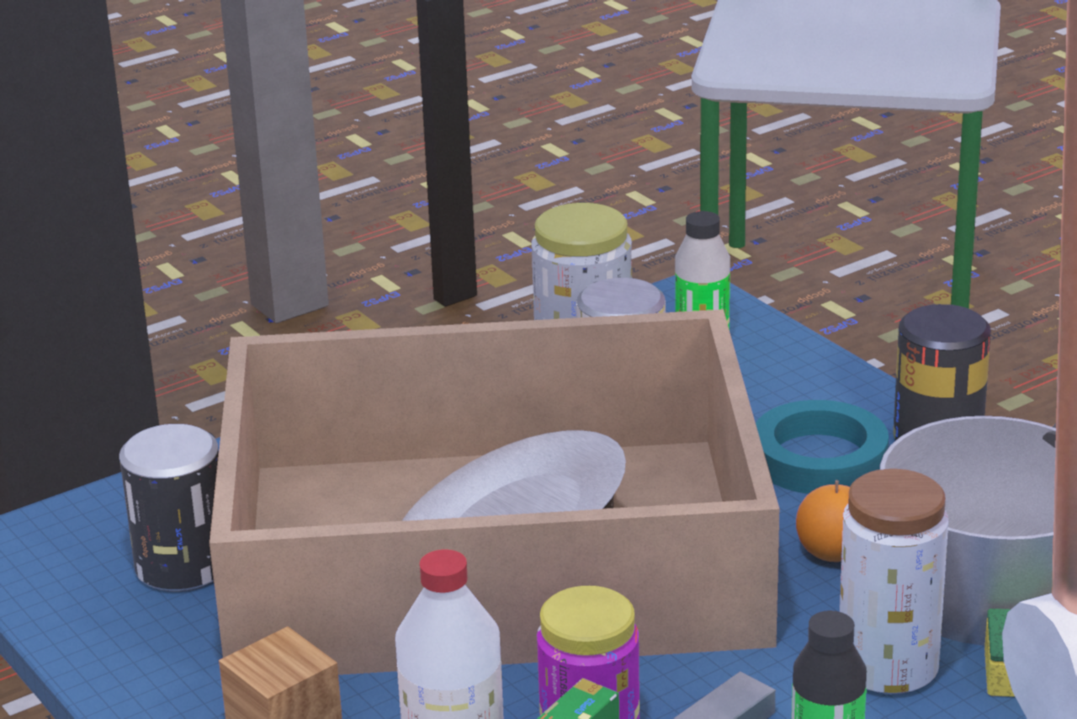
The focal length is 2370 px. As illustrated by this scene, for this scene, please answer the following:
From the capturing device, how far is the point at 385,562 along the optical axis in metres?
1.670

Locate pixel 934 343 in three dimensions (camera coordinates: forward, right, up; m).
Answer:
(1.893, 0.316, 0.012)

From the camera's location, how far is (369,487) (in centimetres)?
192.9

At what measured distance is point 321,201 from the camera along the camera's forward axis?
165.72 inches

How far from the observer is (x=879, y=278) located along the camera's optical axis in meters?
3.890

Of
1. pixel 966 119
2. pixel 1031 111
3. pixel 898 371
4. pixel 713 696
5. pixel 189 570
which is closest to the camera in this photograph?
pixel 713 696

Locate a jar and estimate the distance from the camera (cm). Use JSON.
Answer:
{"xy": [895, 576], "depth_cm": 161.9}

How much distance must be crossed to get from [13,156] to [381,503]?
51.71 inches

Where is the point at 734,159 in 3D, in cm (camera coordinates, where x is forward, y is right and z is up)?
(392.2, 32.4, 33.1)

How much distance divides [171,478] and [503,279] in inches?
86.16

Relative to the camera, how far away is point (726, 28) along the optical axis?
3634mm

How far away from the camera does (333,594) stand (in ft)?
5.511

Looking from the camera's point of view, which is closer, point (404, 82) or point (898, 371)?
point (898, 371)

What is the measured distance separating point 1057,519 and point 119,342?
200.4 centimetres

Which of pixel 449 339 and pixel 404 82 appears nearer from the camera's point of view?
pixel 449 339

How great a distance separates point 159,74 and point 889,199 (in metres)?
1.530

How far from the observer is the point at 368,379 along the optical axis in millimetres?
1925

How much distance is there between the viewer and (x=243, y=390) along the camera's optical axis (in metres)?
1.843
